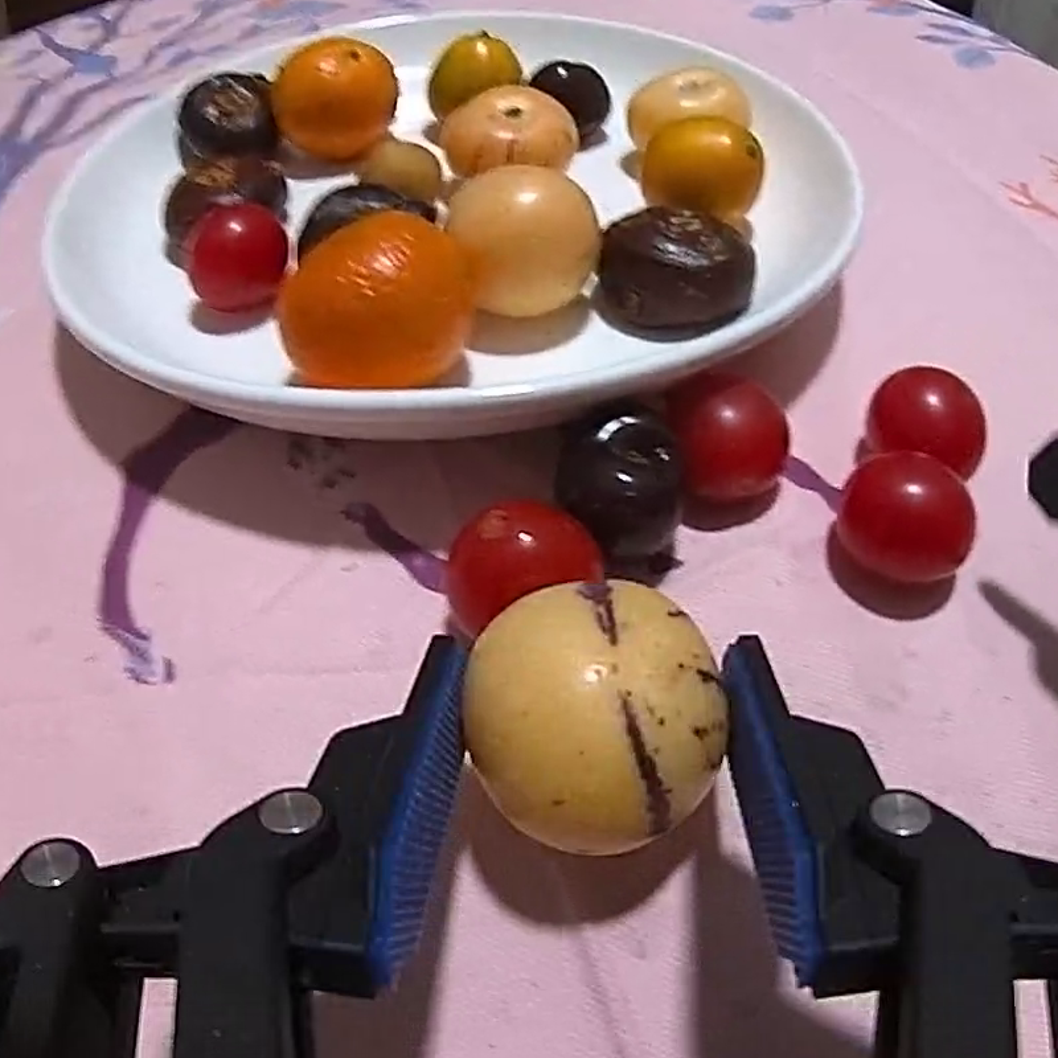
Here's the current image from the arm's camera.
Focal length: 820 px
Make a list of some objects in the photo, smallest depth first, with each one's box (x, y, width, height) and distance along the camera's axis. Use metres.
- pale yellow round fruit: [463, 581, 266, 275]; 0.100 m
- red cherry tomato: [446, 501, 160, 134]; 0.142 m
- red cherry tomato: [836, 451, 140, 134]; 0.158 m
- dark brown fruit: [554, 402, 130, 161]; 0.160 m
- red cherry tomato: [665, 373, 126, 131]; 0.173 m
- red cherry tomato: [866, 366, 121, 113]; 0.178 m
- pale yellow round fruit: [446, 165, 156, 154]; 0.192 m
- red cherry tomato: [186, 204, 104, 109]; 0.198 m
- dark brown fruit: [595, 208, 161, 127]; 0.202 m
- white oval plate: [42, 12, 820, 428]; 0.207 m
- dark brown fruit: [298, 184, 140, 78]; 0.208 m
- dark brown fruit: [163, 157, 125, 106]; 0.222 m
- pale yellow round fruit: [353, 135, 91, 69]; 0.231 m
- pale yellow round fruit: [439, 85, 140, 94]; 0.240 m
- dark brown fruit: [179, 73, 100, 91]; 0.255 m
- pale yellow round fruit: [627, 66, 124, 82]; 0.257 m
- dark brown fruit: [530, 61, 82, 83]; 0.274 m

